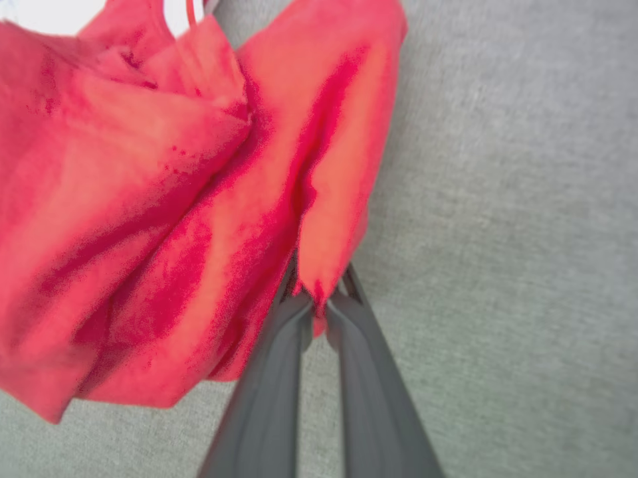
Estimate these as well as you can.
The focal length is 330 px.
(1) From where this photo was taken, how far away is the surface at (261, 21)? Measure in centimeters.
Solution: 16.0 centimeters
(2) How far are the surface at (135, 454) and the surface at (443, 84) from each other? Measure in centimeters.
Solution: 21.7 centimeters
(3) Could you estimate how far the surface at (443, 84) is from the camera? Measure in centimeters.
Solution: 13.5 centimeters
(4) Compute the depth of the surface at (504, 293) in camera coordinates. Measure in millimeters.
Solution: 119 millimeters
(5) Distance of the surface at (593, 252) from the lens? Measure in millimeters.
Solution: 114 millimeters
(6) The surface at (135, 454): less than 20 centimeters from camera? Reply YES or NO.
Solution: YES
